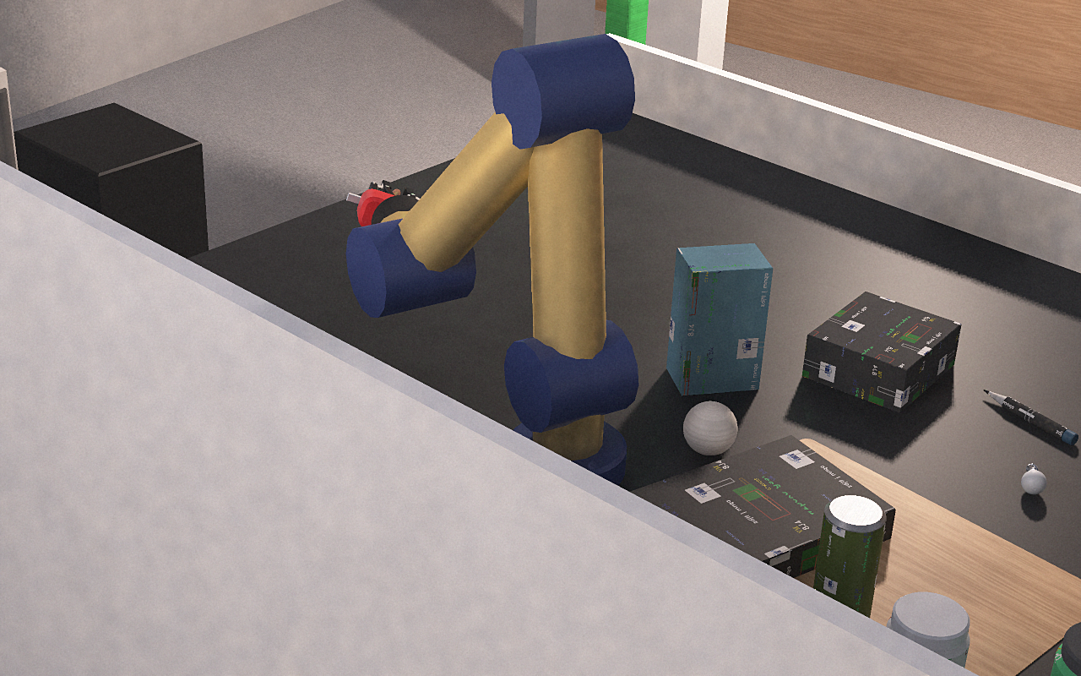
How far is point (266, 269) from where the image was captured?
2116 mm

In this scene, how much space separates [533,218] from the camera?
5.293ft

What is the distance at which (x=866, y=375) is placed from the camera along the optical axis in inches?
73.95

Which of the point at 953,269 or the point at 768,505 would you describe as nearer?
the point at 768,505

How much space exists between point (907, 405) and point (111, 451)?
86.6 centimetres

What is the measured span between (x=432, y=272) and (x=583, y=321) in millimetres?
163

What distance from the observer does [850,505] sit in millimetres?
1470

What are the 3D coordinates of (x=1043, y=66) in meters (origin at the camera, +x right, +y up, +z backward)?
(1.404, 0.758, -4.744)

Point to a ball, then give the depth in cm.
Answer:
(710, 428), 174.6 cm

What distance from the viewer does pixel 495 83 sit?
1588mm

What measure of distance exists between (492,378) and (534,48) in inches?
18.62

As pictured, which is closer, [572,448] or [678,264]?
[572,448]

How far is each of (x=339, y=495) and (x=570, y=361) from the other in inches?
15.55

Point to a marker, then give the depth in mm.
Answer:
[1035, 418], 1851 mm

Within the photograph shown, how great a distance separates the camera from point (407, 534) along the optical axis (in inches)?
49.74

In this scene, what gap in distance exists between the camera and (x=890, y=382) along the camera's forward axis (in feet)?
6.111

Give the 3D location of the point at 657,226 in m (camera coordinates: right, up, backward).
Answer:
(0.156, 0.148, -2.271)

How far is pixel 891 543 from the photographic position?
165.3 cm

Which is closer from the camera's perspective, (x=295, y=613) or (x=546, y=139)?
(x=295, y=613)
